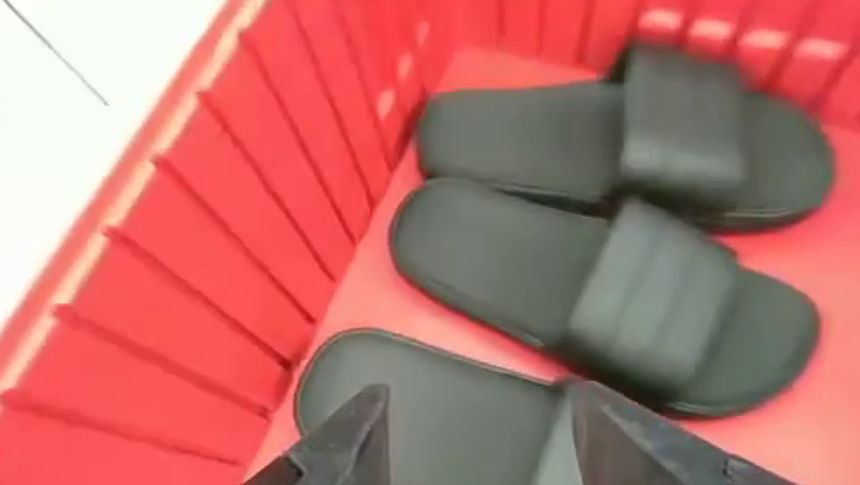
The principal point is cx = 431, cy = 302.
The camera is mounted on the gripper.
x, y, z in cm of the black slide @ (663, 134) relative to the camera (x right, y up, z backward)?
(13.2, 9.6, -32.3)
